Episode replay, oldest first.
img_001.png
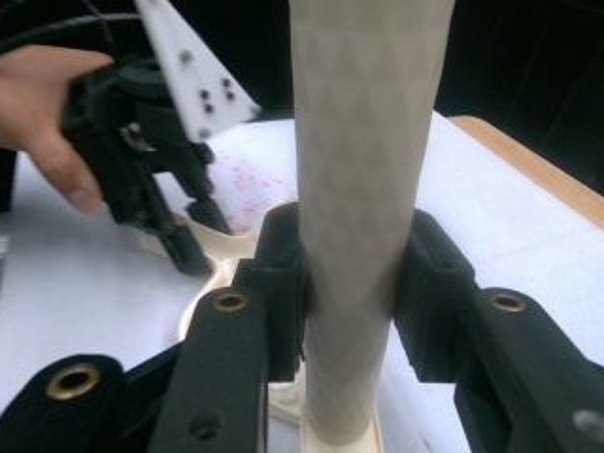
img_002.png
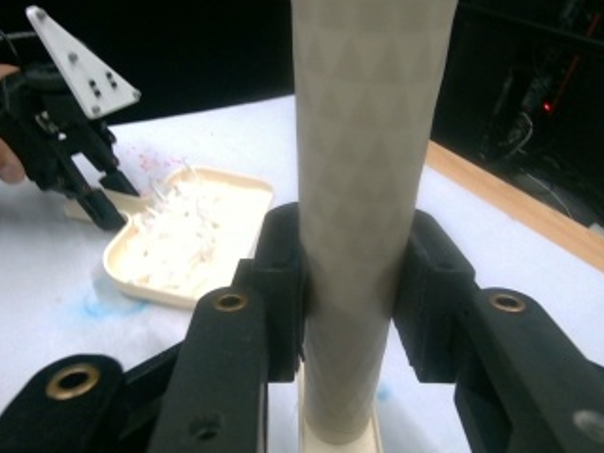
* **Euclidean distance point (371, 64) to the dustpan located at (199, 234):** 32.6 centimeters.
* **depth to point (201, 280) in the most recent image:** 33.4 centimeters.
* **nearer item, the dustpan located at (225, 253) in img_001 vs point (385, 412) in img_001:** Point (385, 412) in img_001.
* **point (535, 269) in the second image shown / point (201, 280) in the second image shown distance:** 30.6 centimeters.
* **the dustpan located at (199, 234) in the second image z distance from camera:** 36.9 centimeters.
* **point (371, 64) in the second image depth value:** 6.1 centimeters.
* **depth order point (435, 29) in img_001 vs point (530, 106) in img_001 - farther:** Point (530, 106) in img_001.
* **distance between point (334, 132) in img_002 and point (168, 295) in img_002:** 26.7 centimeters.
